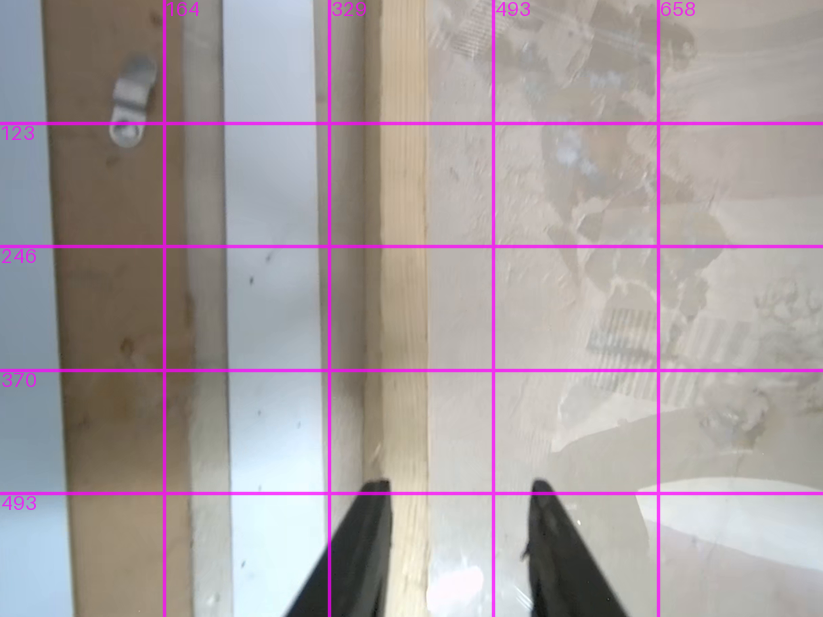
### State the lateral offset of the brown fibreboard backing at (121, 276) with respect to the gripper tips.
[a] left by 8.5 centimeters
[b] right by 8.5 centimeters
a

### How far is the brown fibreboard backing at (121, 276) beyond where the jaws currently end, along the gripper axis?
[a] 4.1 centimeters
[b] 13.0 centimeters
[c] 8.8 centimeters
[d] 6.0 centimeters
a

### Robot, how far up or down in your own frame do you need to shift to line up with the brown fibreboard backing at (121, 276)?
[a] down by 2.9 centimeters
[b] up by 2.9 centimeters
b

